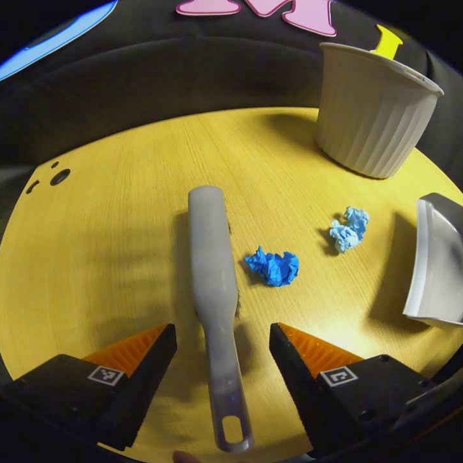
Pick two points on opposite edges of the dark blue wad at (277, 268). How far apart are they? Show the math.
True size ~ 5.0 cm
Edge pixels: (245, 262), (297, 272)
Size in the image = sqrt((297 - 245)**2 + (272 - 262)**2) = 53 px
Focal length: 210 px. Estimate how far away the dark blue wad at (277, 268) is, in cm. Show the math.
Depth = focal length * true size / size in the image = 210 * 5.0 / 53 = 19.8 cm
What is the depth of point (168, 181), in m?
0.284
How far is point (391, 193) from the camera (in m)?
0.267
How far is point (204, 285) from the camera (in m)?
0.140
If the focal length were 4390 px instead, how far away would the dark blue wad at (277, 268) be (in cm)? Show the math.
Depth = focal length * true size / size in the image = 4390 * 5.0 / 53 = 414.2 cm
